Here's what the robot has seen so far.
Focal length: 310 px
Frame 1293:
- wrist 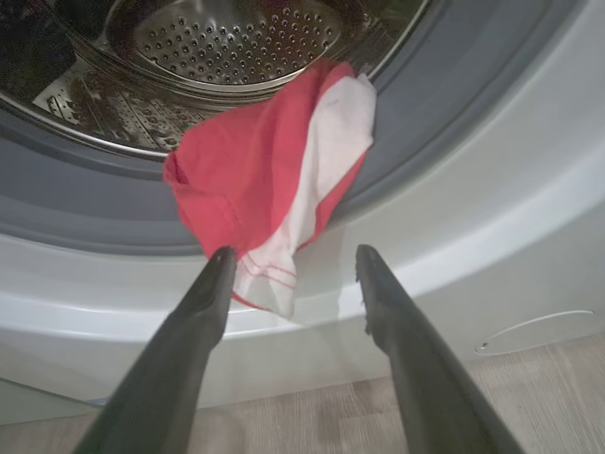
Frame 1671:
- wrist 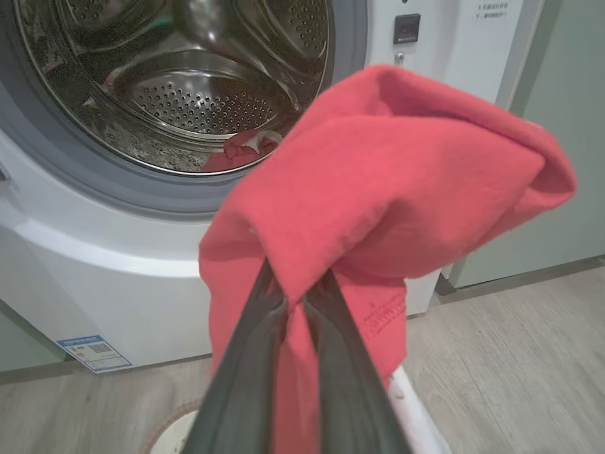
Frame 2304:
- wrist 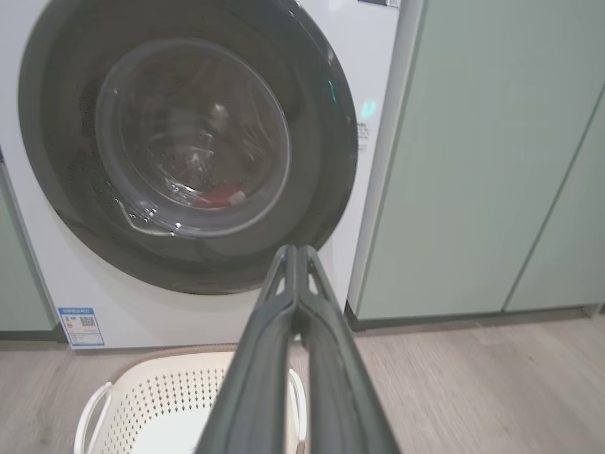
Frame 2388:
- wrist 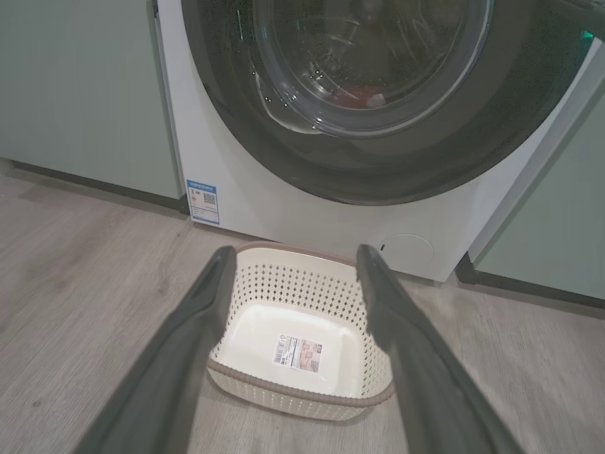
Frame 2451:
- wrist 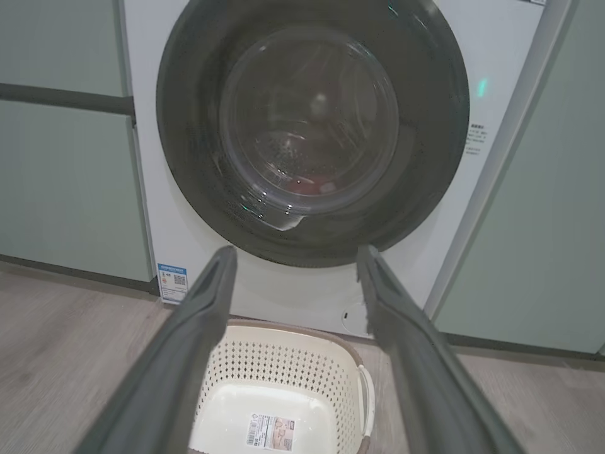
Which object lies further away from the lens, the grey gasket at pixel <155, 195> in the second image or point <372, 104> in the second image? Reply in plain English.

Between the grey gasket at pixel <155, 195> in the second image and point <372, 104> in the second image, the more distant from the lens is the grey gasket at pixel <155, 195> in the second image.

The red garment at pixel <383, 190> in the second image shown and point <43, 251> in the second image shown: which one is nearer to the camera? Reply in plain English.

Depth-wise, of the red garment at pixel <383, 190> in the second image shown and point <43, 251> in the second image shown, the nearer is the red garment at pixel <383, 190> in the second image shown.

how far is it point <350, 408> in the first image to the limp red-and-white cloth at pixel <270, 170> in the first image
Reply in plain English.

The distance separating point <350, 408> in the first image and the limp red-and-white cloth at pixel <270, 170> in the first image is roughly 370 mm.

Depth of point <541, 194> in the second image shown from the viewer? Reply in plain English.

From where the picture was taken, point <541, 194> in the second image shown is about 91 mm away.

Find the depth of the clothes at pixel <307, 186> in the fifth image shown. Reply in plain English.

The distance between the lens and the clothes at pixel <307, 186> in the fifth image shown is 573 mm.

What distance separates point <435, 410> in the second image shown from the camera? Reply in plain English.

Measured from the camera, point <435, 410> in the second image shown is 466 mm away.

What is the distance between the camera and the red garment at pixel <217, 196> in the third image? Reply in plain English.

The range from the camera to the red garment at pixel <217, 196> in the third image is 554 mm.

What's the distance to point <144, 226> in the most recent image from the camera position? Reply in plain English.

The distance between the camera and point <144, 226> in the most recent image comes out to 651 mm.

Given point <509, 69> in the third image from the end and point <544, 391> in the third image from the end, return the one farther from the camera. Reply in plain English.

Of point <509, 69> in the third image from the end and point <544, 391> in the third image from the end, the more remote from the camera is point <544, 391> in the third image from the end.

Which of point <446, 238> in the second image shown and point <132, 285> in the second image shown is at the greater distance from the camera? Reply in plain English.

When point <446, 238> in the second image shown and point <132, 285> in the second image shown are compared by camera distance, the farther is point <132, 285> in the second image shown.

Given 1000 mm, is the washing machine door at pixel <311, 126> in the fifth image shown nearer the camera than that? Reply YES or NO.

YES

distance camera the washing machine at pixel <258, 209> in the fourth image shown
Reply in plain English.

As far as I can tell, the washing machine at pixel <258, 209> in the fourth image shown is 660 mm from the camera.

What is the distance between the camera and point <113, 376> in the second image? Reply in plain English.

The camera sees point <113, 376> in the second image at a depth of 568 mm.

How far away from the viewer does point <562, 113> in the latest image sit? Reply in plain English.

Point <562, 113> in the latest image sits 444 mm from the camera.

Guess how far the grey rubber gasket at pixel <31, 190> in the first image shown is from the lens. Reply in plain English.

Seen from the camera, the grey rubber gasket at pixel <31, 190> in the first image shown lies at a depth of 163 mm.

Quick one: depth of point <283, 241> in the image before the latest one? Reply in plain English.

The estimated depth of point <283, 241> in the image before the latest one from the camera is 714 mm.

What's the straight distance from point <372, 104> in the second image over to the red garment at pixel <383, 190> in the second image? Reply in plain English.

Point <372, 104> in the second image and the red garment at pixel <383, 190> in the second image are 23 mm apart.

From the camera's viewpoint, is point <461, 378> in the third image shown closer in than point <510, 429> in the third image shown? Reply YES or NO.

NO

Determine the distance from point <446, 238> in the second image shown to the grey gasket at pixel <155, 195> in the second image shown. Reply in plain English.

The vector from point <446, 238> in the second image shown to the grey gasket at pixel <155, 195> in the second image shown has a length of 327 mm.

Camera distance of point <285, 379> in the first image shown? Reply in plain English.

The distance from the camera to point <285, 379> in the first image shown is 328 mm.

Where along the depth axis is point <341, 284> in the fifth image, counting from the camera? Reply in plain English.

The camera sees point <341, 284> in the fifth image at a depth of 655 mm.

